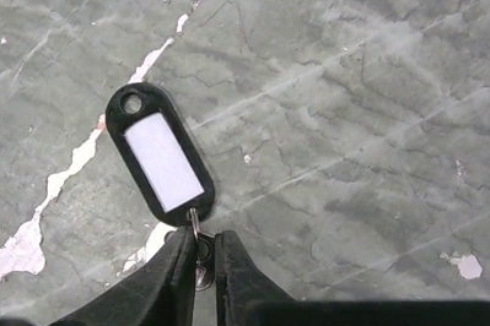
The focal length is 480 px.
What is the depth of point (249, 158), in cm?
15.2
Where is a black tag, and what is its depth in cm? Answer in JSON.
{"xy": [150, 137], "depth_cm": 15.3}
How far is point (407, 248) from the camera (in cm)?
14.8
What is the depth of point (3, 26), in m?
0.16
